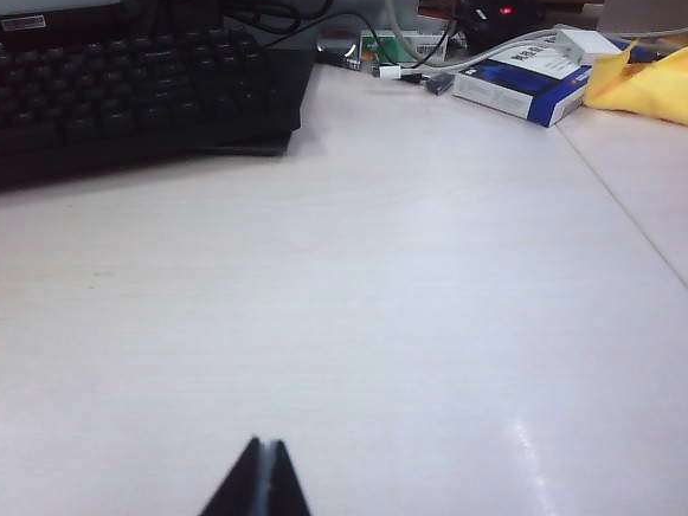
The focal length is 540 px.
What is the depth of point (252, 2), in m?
0.539
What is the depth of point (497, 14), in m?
0.573
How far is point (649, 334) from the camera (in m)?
0.279
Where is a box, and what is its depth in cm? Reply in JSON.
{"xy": [531, 83], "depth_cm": 48.1}
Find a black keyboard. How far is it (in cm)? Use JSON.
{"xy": [44, 113], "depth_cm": 36.9}
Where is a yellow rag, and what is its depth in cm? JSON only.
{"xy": [653, 90], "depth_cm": 48.4}
